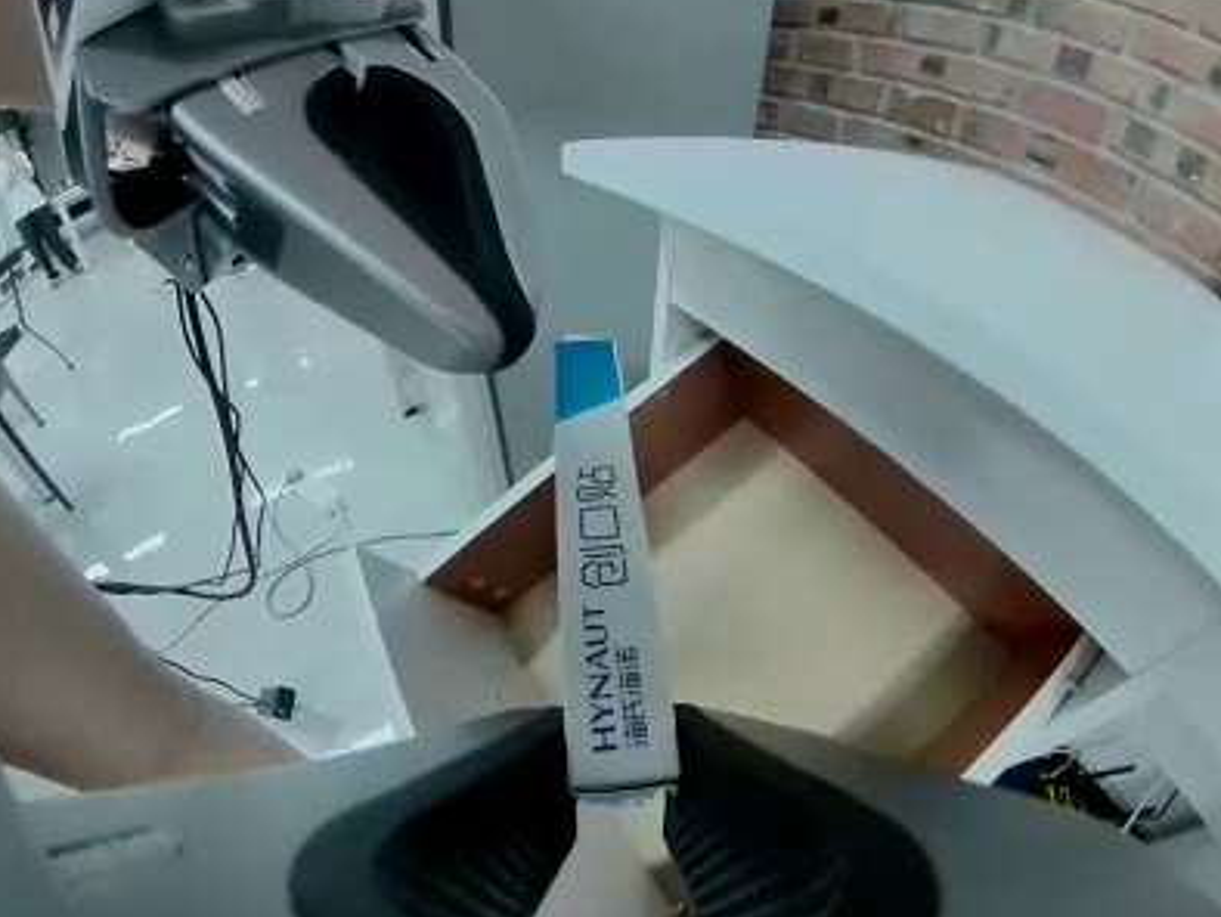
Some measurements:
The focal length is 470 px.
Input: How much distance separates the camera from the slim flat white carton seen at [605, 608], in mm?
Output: 109 mm.
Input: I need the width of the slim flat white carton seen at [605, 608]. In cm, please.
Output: 2.1 cm.
